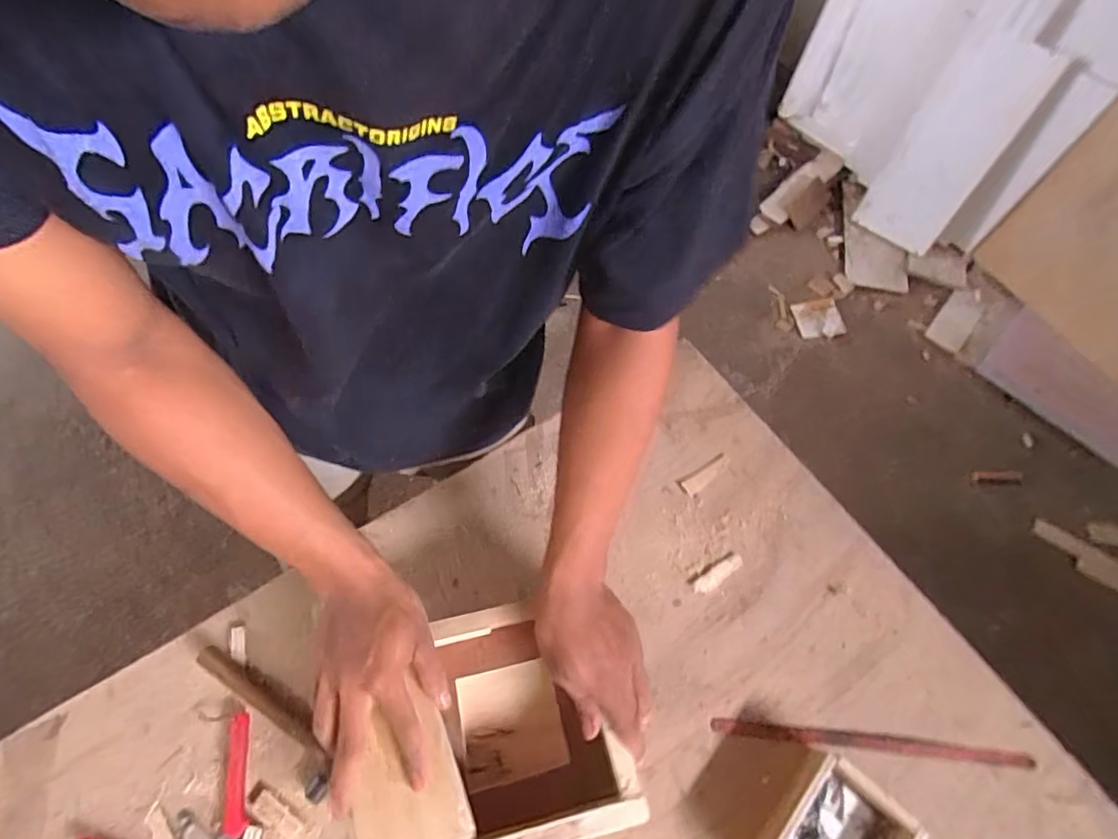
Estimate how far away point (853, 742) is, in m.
0.54
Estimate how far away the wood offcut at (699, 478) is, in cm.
67.2
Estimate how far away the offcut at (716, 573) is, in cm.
61.9
